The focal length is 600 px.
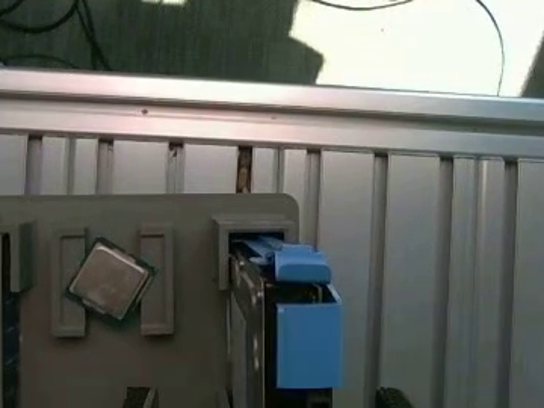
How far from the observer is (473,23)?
4.105ft

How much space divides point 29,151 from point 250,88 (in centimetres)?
13.2

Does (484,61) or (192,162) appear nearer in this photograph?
(192,162)

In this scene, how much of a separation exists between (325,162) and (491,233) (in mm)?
109

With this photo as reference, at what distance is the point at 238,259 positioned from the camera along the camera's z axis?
0.28 meters

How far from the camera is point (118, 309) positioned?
319 millimetres

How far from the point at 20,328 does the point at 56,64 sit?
3.077 ft

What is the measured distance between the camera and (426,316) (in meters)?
0.36

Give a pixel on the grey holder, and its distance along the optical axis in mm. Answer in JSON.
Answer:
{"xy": [191, 262], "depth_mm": 332}

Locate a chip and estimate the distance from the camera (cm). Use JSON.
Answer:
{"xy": [111, 280], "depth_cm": 31.7}

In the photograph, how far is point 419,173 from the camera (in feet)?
1.18

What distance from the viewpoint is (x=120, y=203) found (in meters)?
0.33

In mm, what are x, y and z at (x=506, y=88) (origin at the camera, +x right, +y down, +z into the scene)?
(489, -242, 1264)

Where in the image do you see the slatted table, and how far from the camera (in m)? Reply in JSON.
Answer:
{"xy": [508, 277], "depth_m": 0.368}

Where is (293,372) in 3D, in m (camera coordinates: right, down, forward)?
(0.007, 0.052, 0.188)

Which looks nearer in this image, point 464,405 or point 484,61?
point 464,405

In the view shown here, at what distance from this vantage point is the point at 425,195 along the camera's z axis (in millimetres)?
360

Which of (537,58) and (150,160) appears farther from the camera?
(537,58)

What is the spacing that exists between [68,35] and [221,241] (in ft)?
3.25

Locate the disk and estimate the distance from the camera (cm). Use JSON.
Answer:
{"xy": [298, 339], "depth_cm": 18.8}

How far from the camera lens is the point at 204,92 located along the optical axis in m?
0.34
